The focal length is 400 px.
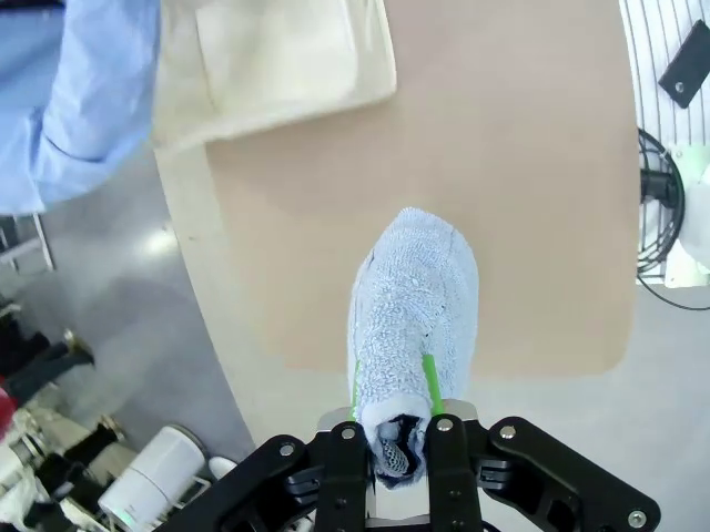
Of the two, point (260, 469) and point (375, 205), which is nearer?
point (260, 469)

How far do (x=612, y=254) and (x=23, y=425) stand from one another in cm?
629.0

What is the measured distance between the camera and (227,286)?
1.841 meters

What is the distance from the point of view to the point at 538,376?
542mm

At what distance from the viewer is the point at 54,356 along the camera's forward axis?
8.653 ft

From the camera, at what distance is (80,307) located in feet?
8.270

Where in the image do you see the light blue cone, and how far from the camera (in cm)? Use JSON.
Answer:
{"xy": [416, 300], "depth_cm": 16.4}

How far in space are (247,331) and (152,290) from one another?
0.674 m

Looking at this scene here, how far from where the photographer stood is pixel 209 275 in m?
1.860

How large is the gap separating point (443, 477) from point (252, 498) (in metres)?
0.047

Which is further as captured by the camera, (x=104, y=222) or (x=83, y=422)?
(x=83, y=422)

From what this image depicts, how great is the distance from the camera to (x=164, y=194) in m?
1.765

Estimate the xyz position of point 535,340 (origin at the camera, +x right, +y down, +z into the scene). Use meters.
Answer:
(0.256, 0.098, 0.522)

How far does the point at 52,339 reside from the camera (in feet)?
9.771

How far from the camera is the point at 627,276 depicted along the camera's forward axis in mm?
442

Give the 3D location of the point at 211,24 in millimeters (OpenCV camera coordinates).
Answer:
(-205, -355, 478)

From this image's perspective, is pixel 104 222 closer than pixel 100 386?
Yes

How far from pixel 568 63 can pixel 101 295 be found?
2.790 meters
